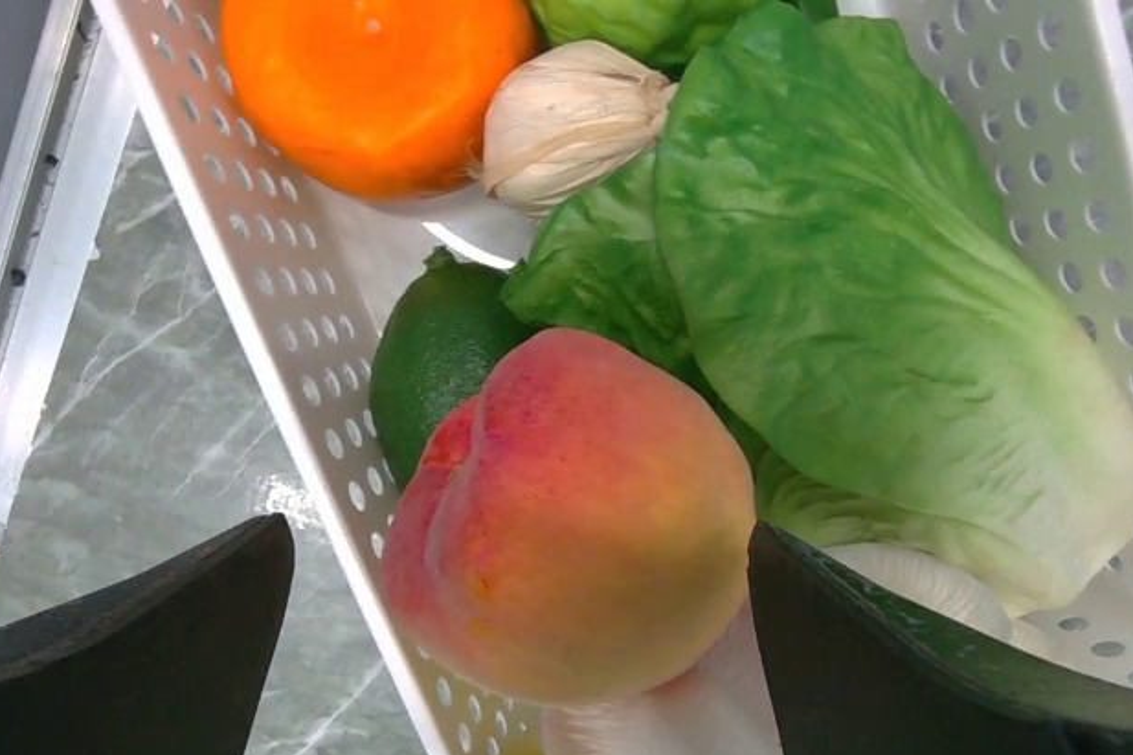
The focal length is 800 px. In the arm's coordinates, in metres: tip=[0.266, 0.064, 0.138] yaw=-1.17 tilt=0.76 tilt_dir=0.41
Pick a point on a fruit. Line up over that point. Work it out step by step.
Fruit: at (566, 550)
Spot straight below the gripper: (518, 539)
Offset right in the image: about 0.009 m
Offset up in the image: about 0.001 m
Image right, in the arm's axes = (cos(yaw), sin(yaw)) = (cos(-1.17), sin(-1.17)) = (0.390, -0.921)
Image up, in the arm's axes = (-sin(yaw), cos(yaw)) = (0.921, 0.390)
Move = offset right * image right + offset up * image up = 0.009 * (0.390, -0.921) + 0.001 * (0.921, 0.390) = (0.004, -0.008) m
Target = tip + move = (0.266, 0.064) + (0.004, -0.008) = (0.270, 0.056) m
Distance to move = sqrt(0.004^2 + (-0.008)^2) = 0.009 m
Already lined up (within 0.02 m)? 0.009 < 0.02, so yes
